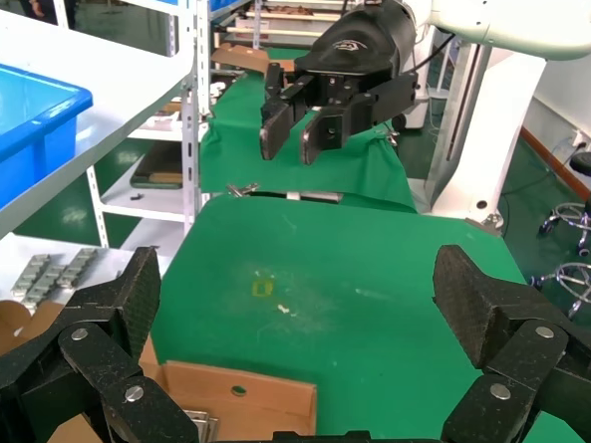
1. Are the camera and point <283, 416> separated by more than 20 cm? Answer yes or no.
Yes
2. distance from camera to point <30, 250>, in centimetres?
86.9
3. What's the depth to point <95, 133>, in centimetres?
46.1
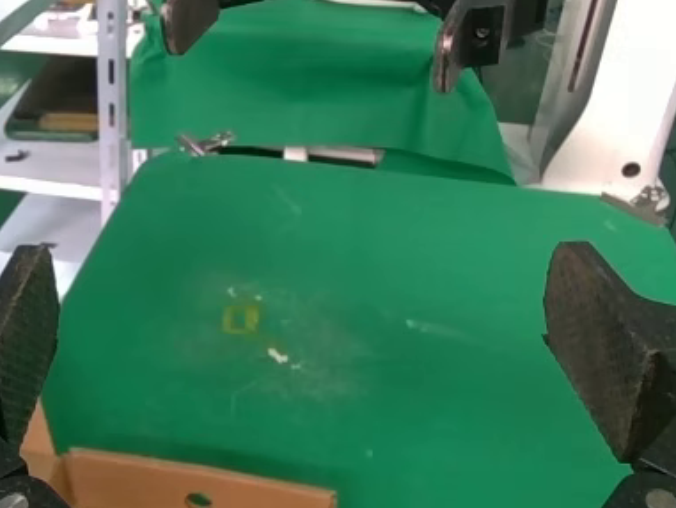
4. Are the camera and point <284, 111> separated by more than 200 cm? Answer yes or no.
No
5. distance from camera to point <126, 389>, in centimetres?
59.8
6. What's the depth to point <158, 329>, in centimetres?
65.8
